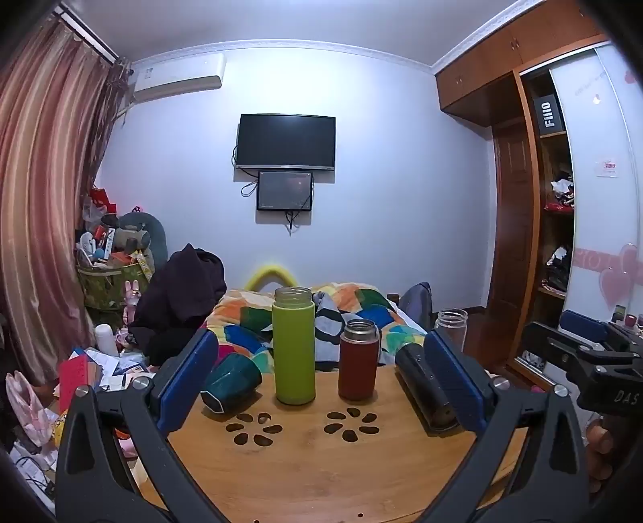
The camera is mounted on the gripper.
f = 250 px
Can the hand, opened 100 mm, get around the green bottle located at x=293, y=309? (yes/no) Yes.
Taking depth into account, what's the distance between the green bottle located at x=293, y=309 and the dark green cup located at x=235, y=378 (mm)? About 138 mm.
